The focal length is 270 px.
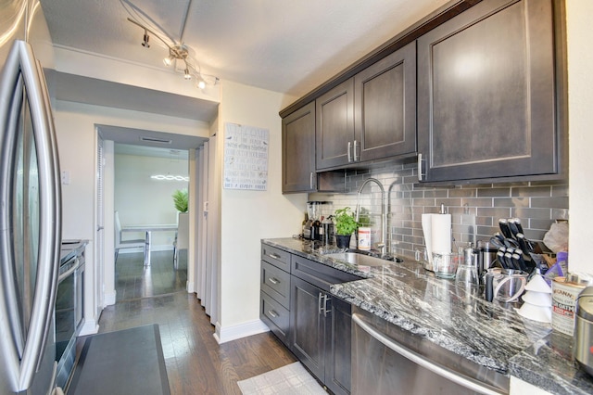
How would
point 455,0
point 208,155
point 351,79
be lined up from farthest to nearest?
point 208,155, point 351,79, point 455,0

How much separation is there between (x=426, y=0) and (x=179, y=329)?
3.33 metres

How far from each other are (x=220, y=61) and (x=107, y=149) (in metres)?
2.18

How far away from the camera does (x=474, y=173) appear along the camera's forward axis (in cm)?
124

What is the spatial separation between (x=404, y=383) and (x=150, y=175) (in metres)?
7.07

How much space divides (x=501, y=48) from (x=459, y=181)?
586mm

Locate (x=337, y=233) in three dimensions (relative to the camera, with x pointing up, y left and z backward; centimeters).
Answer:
(-31, -35, -231)

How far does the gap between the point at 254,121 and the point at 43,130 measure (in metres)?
2.18

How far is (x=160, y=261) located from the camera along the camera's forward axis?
5.68 metres

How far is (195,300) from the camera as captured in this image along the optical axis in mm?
3502

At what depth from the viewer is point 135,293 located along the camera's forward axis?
3.73m

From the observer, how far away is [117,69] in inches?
87.1

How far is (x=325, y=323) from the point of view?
1.77 meters

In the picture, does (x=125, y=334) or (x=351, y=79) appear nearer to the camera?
(x=125, y=334)

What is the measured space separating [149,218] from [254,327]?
17.1 feet

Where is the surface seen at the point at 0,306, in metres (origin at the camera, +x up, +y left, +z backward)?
(-0.22, 0.61, -0.55)

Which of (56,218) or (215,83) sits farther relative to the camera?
(215,83)

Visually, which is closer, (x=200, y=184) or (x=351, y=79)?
(x=351, y=79)

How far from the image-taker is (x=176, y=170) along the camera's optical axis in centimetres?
699

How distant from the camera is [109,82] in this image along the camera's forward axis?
7.27 ft

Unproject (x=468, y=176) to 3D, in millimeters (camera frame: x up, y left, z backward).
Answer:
(98, -807, -1263)

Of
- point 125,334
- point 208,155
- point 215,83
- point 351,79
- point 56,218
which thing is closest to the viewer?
point 56,218

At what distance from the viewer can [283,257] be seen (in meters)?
2.37
